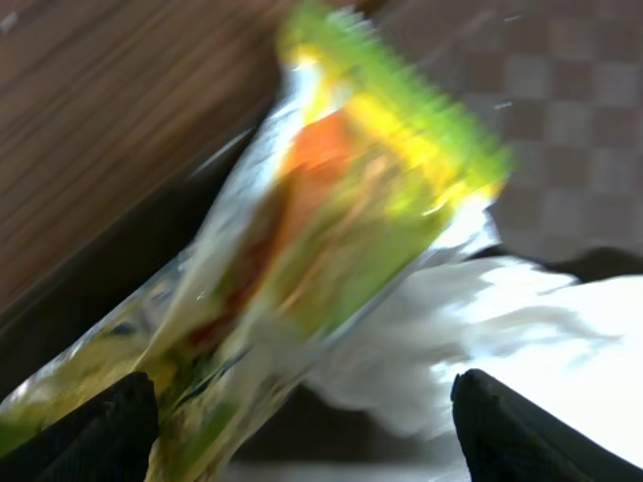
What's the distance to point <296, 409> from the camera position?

11.7cm

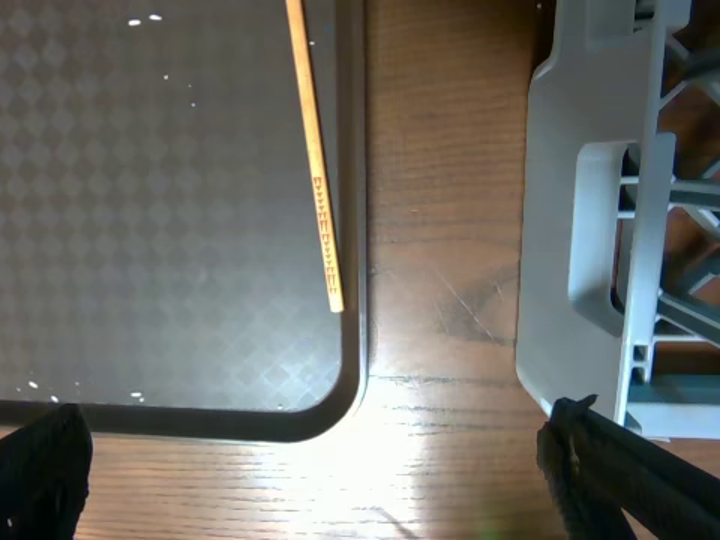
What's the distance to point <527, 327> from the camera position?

25.6cm

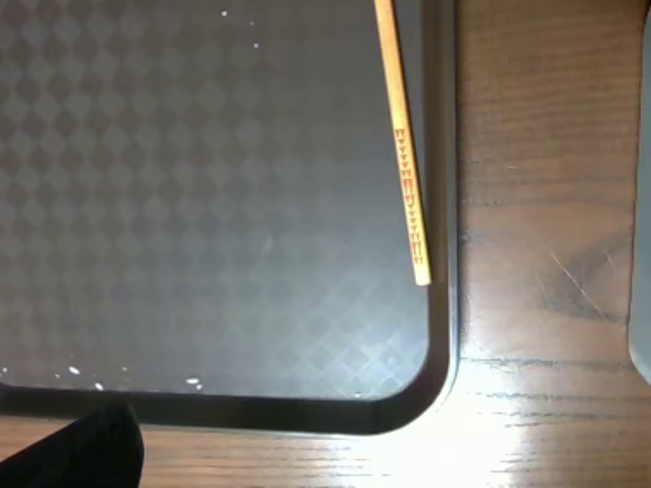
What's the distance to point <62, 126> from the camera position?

29.5cm

